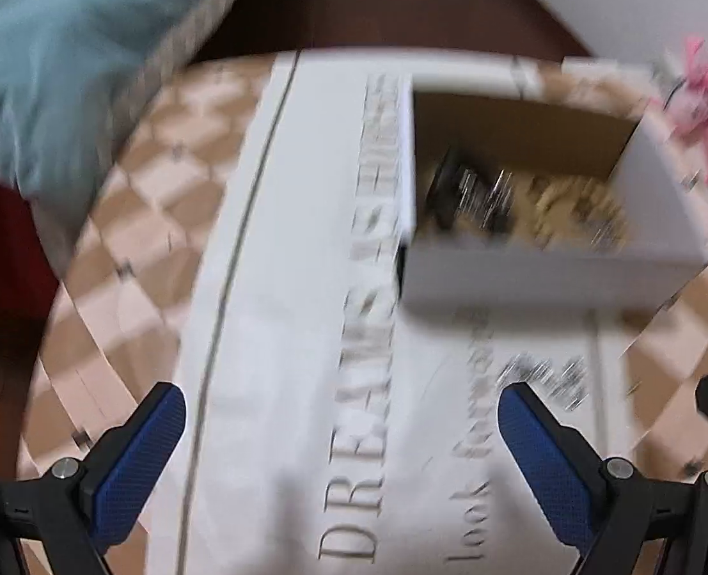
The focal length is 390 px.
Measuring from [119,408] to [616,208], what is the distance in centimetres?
37.0

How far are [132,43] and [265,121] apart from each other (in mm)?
244

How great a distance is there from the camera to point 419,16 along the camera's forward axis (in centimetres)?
126.6

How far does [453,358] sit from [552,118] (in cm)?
17.1

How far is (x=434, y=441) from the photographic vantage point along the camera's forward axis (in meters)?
0.19

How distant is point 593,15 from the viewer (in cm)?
90.7

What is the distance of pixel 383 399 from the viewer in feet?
0.66

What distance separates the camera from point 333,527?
0.558ft

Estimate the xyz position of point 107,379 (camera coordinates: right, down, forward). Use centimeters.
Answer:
(-15.5, 6.0, 20.9)

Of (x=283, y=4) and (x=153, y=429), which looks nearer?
(x=153, y=429)

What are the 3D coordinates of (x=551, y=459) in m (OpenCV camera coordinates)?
(0.047, 0.041, 0.078)

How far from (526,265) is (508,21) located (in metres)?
1.63

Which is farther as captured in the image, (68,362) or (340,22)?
(340,22)

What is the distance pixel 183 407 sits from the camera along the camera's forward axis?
4.29 inches

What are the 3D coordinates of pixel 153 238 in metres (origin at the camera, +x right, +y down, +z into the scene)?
(-0.146, -0.034, 0.257)

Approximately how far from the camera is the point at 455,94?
0.22 metres

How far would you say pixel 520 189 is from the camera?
0.26m

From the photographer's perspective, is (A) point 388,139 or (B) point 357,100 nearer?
(A) point 388,139

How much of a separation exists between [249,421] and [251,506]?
0.05 metres

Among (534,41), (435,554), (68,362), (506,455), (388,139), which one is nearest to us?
(435,554)

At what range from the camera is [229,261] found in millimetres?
245

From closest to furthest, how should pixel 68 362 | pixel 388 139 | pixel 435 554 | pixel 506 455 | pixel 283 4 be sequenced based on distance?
pixel 435 554 → pixel 506 455 → pixel 68 362 → pixel 388 139 → pixel 283 4

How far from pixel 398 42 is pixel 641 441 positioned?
1361 mm
